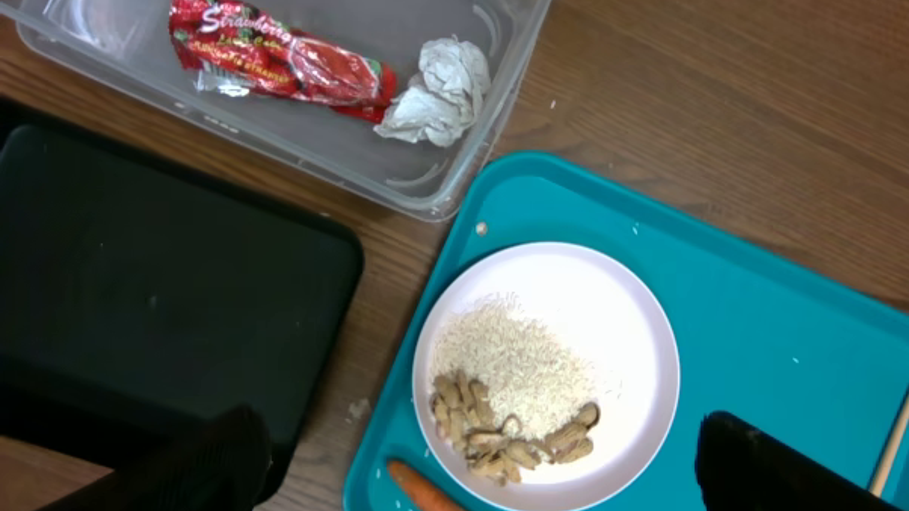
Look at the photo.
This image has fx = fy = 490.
Which direction, left or right, in the camera's frame, would you tell someone to slide the gripper so it sits level with the red wrapper side to side?
Answer:
left
With the camera's rightward direction counted as positive, is the sideways correction the gripper needs to line up with the red wrapper positive or negative?
Answer:
negative
